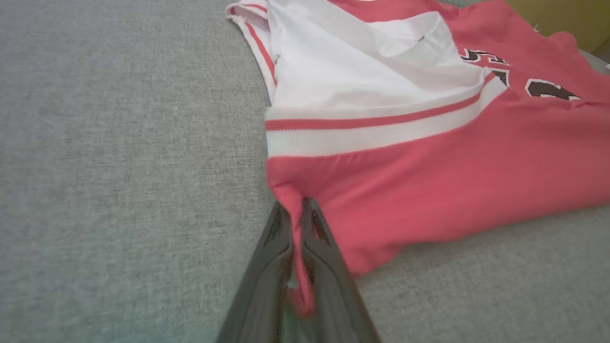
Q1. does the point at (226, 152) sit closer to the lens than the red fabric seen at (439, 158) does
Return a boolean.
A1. True

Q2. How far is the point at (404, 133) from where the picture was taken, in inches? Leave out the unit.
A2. 5

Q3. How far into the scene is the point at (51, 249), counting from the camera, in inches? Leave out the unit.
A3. 3

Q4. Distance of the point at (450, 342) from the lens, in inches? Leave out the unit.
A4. 4

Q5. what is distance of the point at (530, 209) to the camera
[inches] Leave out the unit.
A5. 5

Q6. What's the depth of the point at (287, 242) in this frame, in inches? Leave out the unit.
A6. 3

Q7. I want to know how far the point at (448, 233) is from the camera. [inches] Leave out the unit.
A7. 4

